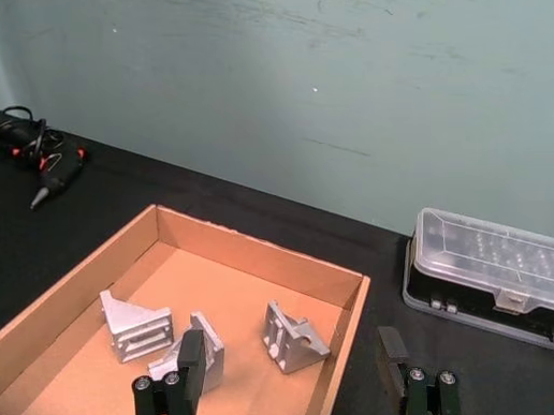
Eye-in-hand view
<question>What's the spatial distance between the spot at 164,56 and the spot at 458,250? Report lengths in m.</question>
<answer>0.625 metres</answer>
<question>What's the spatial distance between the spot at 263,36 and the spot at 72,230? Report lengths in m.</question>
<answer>0.446 metres</answer>
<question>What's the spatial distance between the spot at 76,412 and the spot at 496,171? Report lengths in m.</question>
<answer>0.633 metres</answer>
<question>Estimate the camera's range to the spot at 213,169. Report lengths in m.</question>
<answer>0.859 metres</answer>
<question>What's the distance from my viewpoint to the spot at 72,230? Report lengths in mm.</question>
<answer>398 millimetres</answer>
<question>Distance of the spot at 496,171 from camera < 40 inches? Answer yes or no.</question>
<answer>Yes</answer>
